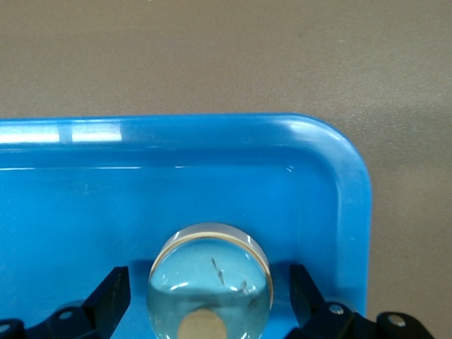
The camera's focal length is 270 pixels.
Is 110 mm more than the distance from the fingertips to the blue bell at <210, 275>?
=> Yes
